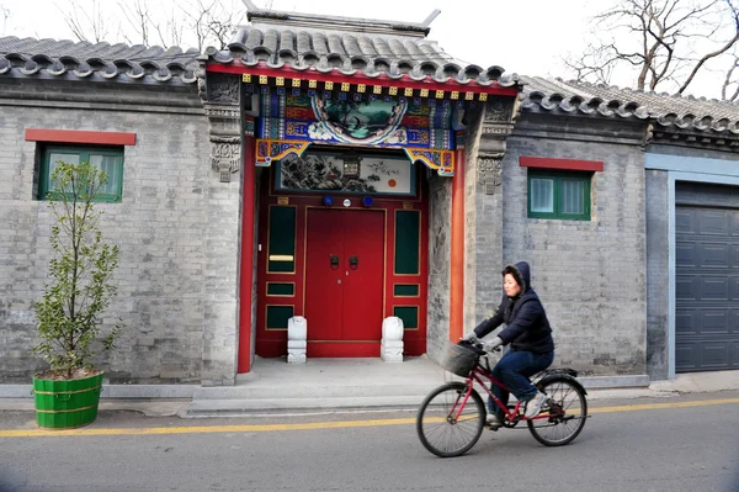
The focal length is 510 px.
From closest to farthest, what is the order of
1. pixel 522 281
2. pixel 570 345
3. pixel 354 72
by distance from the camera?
1. pixel 522 281
2. pixel 354 72
3. pixel 570 345

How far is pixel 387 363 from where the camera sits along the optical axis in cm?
772

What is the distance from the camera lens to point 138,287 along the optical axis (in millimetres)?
6312

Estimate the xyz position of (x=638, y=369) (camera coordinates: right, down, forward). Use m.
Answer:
(3.84, 1.76, 7.23)

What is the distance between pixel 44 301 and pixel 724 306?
30.9 feet

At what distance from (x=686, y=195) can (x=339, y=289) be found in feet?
18.3

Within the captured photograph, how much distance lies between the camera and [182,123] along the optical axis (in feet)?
21.1

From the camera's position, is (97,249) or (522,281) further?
(97,249)

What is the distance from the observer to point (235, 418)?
5516mm

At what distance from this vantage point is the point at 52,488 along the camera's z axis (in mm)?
3740

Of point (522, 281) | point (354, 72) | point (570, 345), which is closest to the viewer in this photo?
point (522, 281)

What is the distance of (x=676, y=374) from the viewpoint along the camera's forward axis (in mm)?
7660

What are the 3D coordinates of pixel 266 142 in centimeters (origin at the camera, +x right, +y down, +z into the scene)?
(-135, -136, 664)

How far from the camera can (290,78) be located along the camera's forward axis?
226 inches

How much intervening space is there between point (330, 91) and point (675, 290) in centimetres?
591

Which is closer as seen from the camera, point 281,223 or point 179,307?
point 179,307

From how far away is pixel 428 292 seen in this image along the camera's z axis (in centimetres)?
839

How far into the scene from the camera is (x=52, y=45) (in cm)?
850

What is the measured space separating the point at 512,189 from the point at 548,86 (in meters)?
2.98

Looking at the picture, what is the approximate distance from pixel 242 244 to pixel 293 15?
5.13 metres

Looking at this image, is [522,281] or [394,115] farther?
[394,115]

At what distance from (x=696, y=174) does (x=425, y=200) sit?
4.08 meters

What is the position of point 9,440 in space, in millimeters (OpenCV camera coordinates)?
(-3360, 1815, 4723)
